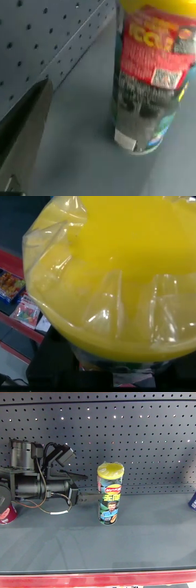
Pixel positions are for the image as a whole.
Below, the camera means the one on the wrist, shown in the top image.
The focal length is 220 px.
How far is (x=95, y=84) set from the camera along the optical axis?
1.021 ft

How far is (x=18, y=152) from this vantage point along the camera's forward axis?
0.291 feet

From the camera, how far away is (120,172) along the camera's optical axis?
0.25 metres

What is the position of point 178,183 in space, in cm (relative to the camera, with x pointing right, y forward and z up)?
(8.8, 23.8, -9.4)

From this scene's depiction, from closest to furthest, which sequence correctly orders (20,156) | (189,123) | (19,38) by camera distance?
(20,156) → (19,38) → (189,123)

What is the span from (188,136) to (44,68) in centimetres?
19.2

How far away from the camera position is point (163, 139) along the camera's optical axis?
265 millimetres

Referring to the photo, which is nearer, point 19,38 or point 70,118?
point 19,38

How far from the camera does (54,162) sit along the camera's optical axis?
0.26 m

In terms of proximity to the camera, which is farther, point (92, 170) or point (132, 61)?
point (92, 170)

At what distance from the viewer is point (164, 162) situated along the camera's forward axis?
25.1cm

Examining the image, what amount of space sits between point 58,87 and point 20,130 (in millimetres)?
221

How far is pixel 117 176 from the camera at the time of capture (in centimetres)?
24.6

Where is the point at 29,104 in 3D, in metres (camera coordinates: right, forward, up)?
(-0.031, 0.109, -0.003)

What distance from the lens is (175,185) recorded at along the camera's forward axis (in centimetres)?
23.7

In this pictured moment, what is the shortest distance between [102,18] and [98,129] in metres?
0.18

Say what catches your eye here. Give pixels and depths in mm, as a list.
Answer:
- can [152, 73]: 132 mm

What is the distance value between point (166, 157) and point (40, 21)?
201 millimetres
